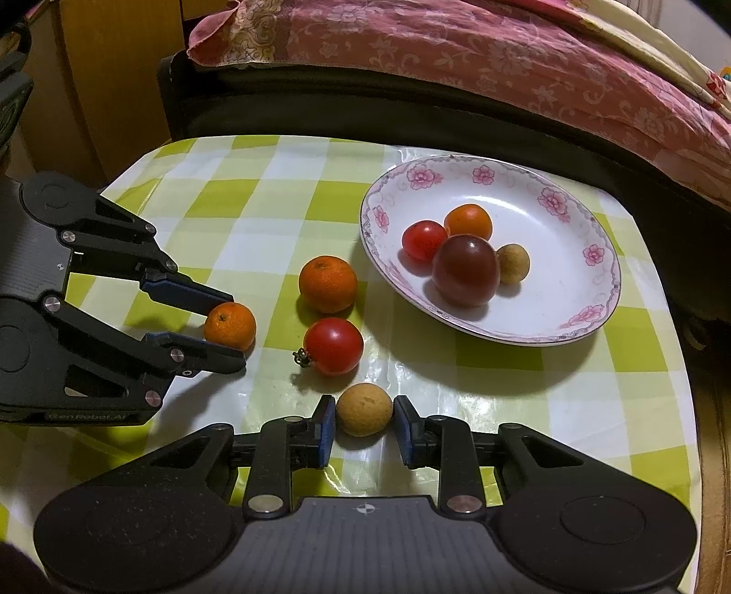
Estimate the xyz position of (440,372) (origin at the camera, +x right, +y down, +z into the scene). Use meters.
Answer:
(0.040, 0.028, 0.183)

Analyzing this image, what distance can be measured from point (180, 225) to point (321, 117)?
0.187m

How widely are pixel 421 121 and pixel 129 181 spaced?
0.331 m

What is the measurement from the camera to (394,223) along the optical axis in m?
0.231

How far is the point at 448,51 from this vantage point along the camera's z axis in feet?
0.778

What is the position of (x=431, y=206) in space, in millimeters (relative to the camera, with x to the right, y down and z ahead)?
(51, -91, 251)

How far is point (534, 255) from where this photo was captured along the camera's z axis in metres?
0.224

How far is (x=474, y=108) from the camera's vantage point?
276mm

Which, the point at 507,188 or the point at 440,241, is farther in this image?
the point at 507,188

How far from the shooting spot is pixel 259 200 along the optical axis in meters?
0.267

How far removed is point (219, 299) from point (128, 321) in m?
0.084

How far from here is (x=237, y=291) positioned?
21.4 cm

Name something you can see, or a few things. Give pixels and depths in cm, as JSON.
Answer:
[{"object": "longan", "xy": [364, 410], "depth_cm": 13.7}]

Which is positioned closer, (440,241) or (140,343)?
(140,343)

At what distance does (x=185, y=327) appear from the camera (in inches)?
7.73

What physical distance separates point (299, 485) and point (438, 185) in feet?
0.777

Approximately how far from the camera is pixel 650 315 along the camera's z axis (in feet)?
0.653
